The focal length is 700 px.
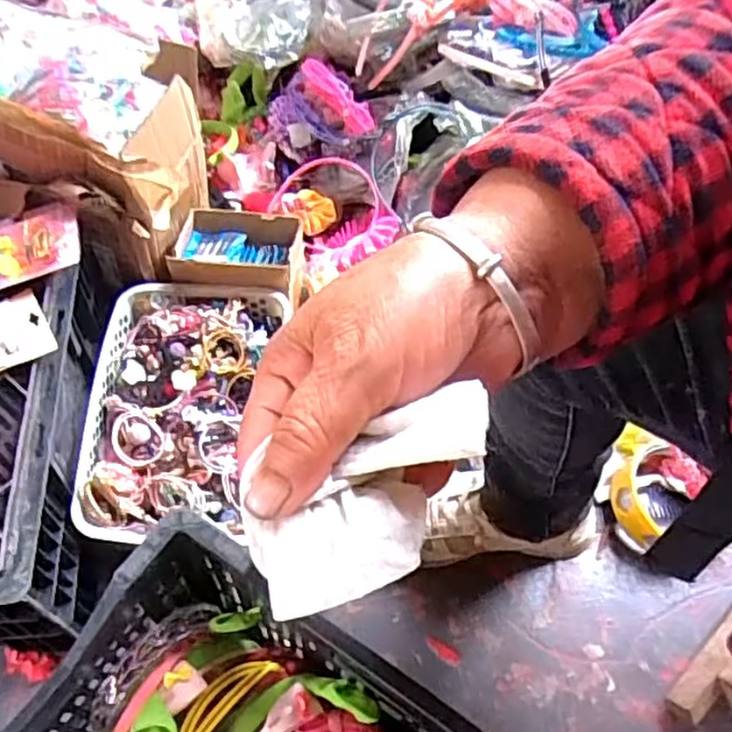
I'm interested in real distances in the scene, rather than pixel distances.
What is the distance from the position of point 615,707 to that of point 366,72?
0.804 m

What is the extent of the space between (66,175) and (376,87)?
445 millimetres

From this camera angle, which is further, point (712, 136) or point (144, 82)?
point (144, 82)

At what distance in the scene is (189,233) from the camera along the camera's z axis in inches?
32.96

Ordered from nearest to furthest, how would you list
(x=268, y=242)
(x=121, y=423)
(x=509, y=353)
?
(x=509, y=353) → (x=121, y=423) → (x=268, y=242)

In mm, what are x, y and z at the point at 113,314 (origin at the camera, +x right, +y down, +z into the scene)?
(-280, -56, 767)

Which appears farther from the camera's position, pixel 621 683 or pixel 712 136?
pixel 621 683

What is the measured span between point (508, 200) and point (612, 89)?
2.46 inches

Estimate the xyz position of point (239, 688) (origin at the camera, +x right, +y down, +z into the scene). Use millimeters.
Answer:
(-96, 245, 510)

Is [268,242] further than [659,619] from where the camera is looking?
Yes

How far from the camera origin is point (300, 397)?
0.212 m

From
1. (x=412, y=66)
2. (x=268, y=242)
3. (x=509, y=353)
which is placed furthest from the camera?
(x=412, y=66)

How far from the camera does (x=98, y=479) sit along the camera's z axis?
2.107ft

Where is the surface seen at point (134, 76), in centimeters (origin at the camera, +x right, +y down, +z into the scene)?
(-23.4, -28.9, 71.9)

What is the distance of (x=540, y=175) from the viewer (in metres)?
0.234

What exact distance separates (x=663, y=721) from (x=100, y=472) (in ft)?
1.889

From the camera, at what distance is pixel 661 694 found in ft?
2.160

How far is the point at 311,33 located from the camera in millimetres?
971

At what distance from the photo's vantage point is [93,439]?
689mm

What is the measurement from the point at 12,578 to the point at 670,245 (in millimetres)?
494

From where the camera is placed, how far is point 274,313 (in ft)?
2.592

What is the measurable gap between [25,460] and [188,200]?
0.360 m

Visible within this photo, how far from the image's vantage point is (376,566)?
0.656 feet
